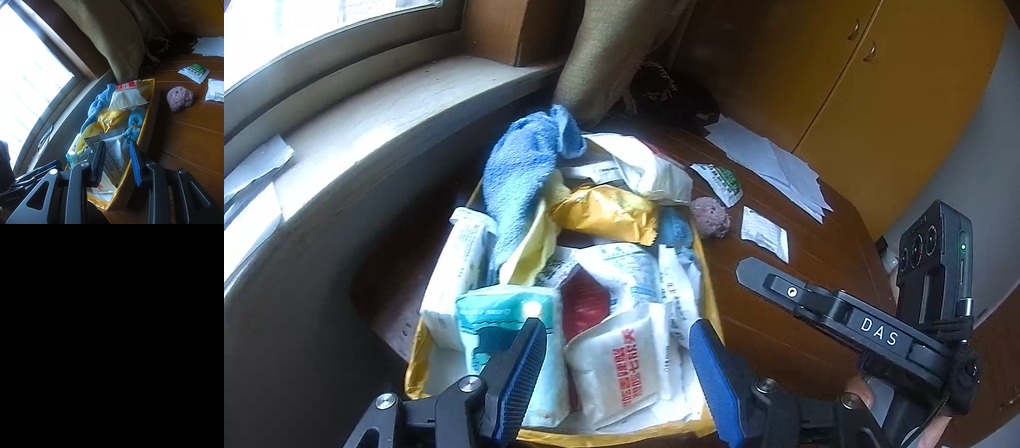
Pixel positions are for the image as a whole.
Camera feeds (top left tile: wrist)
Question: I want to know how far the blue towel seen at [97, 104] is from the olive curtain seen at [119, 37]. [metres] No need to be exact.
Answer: 0.23m.

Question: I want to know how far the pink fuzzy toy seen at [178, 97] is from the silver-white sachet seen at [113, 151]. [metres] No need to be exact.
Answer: 0.16m.

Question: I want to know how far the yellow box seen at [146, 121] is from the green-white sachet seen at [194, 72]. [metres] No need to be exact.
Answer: 0.20m.

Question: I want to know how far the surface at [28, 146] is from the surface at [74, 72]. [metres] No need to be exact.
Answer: 0.40m.

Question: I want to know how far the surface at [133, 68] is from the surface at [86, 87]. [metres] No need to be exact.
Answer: 0.20m.

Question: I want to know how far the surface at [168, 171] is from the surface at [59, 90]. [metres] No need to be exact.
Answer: 0.47m.

